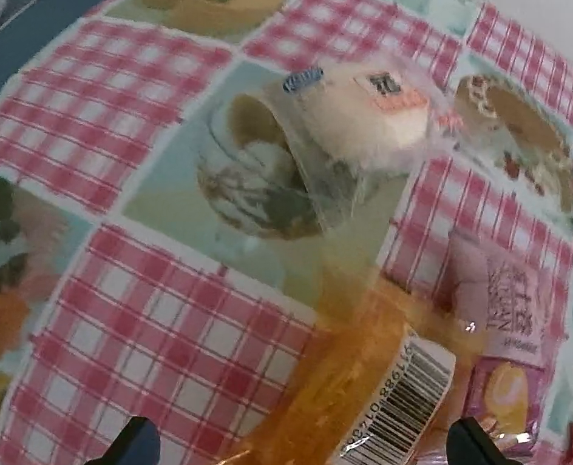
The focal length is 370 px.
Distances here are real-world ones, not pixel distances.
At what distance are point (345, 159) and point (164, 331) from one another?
0.10 m

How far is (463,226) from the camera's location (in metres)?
0.18

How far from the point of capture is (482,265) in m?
0.14

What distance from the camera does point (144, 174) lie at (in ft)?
0.55

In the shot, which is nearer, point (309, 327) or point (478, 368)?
point (478, 368)

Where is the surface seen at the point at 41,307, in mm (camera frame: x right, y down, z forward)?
(-108, 27, 136)

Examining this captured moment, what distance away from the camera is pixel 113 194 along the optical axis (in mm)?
161

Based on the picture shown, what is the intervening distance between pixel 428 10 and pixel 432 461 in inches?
12.14

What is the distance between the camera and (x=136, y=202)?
16.1 centimetres

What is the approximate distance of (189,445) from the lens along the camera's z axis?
0.406ft

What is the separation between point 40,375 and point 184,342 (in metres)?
0.07

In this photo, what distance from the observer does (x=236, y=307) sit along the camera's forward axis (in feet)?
0.49

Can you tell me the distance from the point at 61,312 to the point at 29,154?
3.67 inches

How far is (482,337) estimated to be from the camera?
0.13 metres

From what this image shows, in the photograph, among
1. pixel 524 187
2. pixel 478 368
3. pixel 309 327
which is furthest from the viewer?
pixel 524 187

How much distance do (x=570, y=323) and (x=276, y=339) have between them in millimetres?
179

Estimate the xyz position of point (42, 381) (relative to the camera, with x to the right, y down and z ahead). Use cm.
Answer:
(-10.4, 5.6, 12.4)

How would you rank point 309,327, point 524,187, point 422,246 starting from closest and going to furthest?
point 309,327, point 422,246, point 524,187

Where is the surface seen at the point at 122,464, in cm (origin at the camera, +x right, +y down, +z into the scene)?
(-4.2, 5.5, 7.3)

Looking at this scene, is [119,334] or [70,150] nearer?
[119,334]

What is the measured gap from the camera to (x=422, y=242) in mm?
175

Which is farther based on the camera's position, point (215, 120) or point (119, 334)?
point (215, 120)

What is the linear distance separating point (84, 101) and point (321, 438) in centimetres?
20.4
